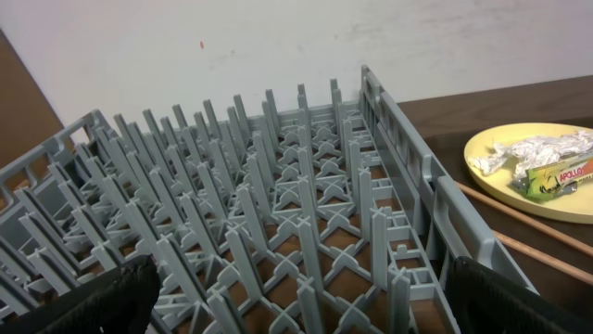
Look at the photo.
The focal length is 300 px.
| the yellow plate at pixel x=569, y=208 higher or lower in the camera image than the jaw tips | higher |
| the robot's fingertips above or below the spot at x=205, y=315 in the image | above |
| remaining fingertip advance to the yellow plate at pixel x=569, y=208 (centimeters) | 17.5 |
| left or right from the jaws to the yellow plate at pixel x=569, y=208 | right |
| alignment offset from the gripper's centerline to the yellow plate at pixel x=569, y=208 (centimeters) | right: 26.6, down: 9.3 |
